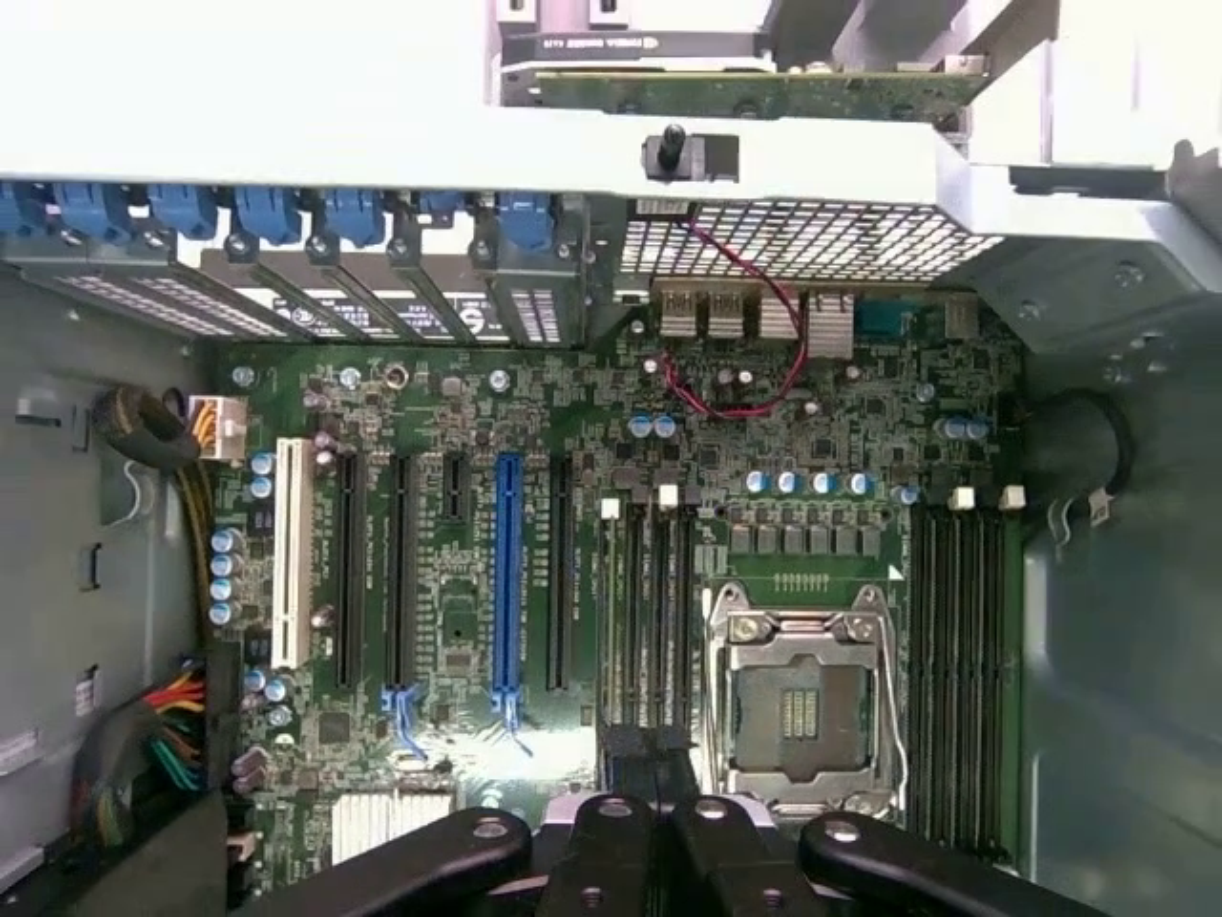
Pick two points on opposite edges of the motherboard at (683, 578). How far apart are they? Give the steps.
Physical size: about 31.7 cm
Endpoints: (212, 606), (1014, 560)
Size in the image = sqrt((1014 - 212)^2 + (606 - 560)^2) = 803 px
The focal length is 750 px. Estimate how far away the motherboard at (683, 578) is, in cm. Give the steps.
Depth = focal length * physical size / size in the image = 750 * 31.7 / 803 = 29.6 cm
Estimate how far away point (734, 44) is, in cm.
24.1
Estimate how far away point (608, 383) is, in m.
0.301
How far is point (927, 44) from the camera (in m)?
0.318
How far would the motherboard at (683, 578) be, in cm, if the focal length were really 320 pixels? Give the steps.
Depth = focal length * physical size / size in the image = 320 * 31.7 / 803 = 12.6 cm
